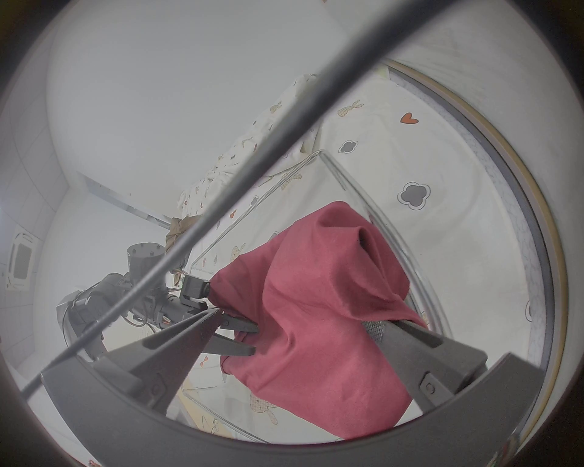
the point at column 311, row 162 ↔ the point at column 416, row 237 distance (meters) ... 0.302
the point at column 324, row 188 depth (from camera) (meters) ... 0.314
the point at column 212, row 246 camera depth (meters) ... 0.646
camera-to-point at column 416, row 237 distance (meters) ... 0.172
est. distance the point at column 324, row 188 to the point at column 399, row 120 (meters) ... 0.224
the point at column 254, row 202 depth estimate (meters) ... 0.519
